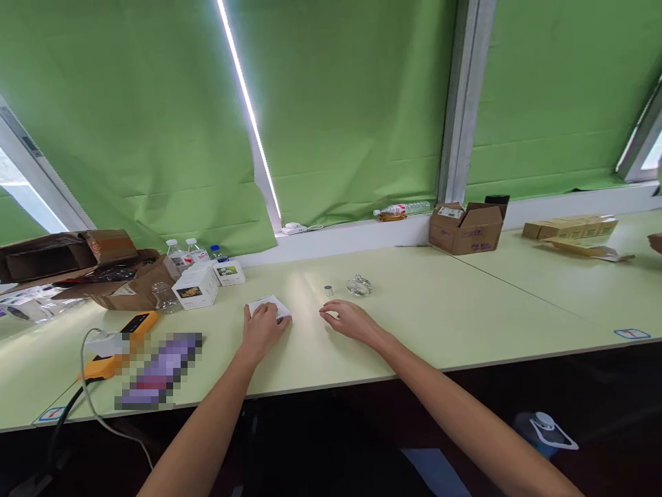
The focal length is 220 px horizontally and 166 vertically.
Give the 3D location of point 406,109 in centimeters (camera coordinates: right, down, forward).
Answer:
(24.2, -60.1, 73.0)

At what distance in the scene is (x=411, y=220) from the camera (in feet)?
2.821

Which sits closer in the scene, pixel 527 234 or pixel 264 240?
pixel 264 240

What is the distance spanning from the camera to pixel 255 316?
1.485 feet

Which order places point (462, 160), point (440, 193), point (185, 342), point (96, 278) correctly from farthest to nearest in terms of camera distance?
1. point (440, 193)
2. point (462, 160)
3. point (96, 278)
4. point (185, 342)

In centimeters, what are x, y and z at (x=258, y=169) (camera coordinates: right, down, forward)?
(-26.0, -37.2, 72.6)

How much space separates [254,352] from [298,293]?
0.868 ft

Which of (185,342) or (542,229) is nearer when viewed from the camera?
(185,342)

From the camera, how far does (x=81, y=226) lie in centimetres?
71.1

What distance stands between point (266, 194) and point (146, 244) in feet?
1.854

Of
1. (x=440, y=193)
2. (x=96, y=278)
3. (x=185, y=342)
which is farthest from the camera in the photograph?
(x=440, y=193)

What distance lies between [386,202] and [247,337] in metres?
0.786

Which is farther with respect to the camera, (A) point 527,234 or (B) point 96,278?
(A) point 527,234

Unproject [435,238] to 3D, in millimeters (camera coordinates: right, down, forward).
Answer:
(380, -51, 860)

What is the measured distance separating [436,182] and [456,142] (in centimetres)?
18.1

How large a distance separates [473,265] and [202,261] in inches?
35.66

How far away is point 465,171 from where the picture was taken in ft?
2.855

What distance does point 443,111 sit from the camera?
0.766 m

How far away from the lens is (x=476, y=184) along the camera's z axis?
92.3 cm

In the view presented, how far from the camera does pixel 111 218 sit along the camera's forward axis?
67.3 cm

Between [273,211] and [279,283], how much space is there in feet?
1.202

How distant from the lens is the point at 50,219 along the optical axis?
670 mm

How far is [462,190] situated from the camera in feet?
2.987
